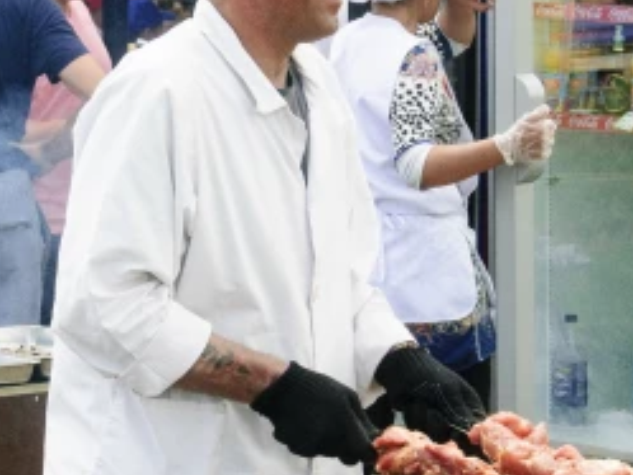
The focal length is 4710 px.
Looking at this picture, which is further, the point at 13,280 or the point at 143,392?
the point at 13,280

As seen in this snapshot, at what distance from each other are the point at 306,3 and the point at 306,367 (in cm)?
65

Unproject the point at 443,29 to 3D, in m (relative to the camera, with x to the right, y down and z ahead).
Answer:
(0.42, -0.69, 15.60)

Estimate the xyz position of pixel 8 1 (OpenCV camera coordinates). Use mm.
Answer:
(-919, -707, 14062)

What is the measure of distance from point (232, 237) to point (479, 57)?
8.93m

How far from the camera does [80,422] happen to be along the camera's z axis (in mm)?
8363

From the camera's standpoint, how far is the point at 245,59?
828 cm

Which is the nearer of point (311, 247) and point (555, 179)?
point (311, 247)

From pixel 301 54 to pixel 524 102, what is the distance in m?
4.97

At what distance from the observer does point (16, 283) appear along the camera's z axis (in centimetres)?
1425

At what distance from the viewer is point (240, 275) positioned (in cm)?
826

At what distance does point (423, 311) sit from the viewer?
13705 mm

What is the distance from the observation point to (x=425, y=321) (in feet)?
45.0

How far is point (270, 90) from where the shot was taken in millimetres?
8290

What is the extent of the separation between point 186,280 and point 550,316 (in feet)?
22.7

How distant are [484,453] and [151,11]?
41.1 feet

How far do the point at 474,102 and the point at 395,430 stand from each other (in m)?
8.85

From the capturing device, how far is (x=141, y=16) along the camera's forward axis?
21.4m

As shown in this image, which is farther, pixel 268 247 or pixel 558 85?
pixel 558 85

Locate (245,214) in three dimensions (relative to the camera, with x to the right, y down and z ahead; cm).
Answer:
(-12, -4, 824)

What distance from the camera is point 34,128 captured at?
602 inches
